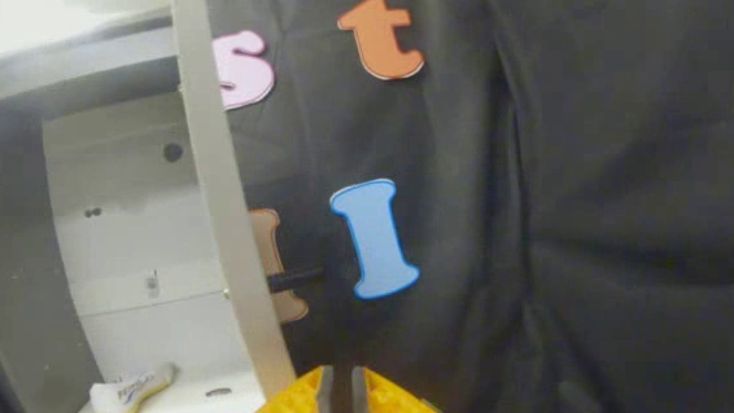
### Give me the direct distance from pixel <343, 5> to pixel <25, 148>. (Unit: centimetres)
92.5 cm

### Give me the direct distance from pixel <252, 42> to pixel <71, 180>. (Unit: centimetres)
62.2 cm

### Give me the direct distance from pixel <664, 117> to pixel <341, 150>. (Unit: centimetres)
73.2 cm

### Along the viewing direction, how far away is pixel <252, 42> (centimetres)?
101.9 cm

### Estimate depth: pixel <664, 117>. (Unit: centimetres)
61.8 cm

